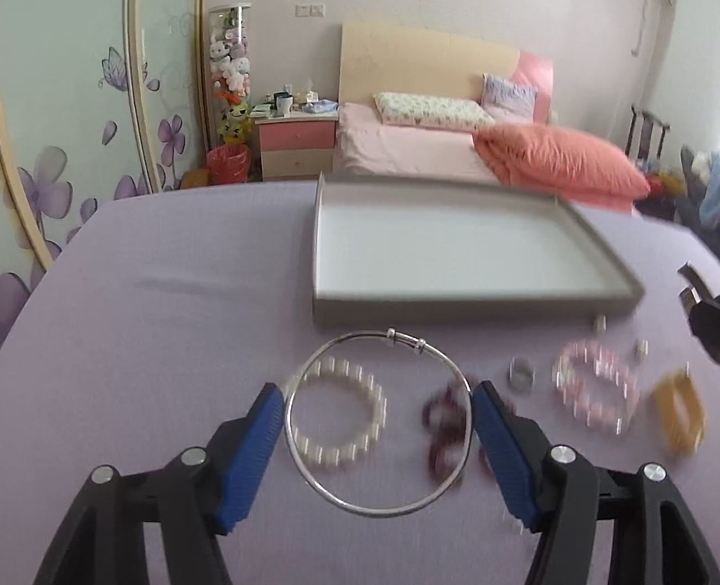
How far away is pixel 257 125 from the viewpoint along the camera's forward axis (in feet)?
5.597

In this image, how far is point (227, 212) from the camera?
1.217 ft

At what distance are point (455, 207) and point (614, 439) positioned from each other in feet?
1.015

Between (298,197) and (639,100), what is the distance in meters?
3.315

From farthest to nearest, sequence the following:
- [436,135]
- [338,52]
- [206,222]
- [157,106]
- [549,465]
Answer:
[338,52] → [436,135] → [157,106] → [206,222] → [549,465]

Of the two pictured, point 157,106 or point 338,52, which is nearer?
point 157,106

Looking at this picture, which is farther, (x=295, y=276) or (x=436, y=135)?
(x=436, y=135)

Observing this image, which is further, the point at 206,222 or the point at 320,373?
the point at 206,222

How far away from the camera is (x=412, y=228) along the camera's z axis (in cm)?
35.4

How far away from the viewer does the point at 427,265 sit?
310 millimetres

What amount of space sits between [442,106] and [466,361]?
1.896m

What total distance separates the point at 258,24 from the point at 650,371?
7.642ft

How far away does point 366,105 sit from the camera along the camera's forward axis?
6.254 feet

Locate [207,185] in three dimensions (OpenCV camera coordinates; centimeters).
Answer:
(-79.6, -55.8, 158.5)

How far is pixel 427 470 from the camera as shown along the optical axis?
17.5 centimetres

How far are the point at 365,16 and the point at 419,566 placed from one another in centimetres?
232.7

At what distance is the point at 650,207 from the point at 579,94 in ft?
3.399

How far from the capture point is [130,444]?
0.169m

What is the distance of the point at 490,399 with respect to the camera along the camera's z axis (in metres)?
0.095

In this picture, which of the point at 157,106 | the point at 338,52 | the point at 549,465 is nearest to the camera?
the point at 549,465

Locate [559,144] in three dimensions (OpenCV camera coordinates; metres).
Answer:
(0.757, -0.580, 1.062)

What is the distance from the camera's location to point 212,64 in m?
1.516

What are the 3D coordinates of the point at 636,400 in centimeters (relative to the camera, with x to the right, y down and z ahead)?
(22.9, 8.8, 20.4)
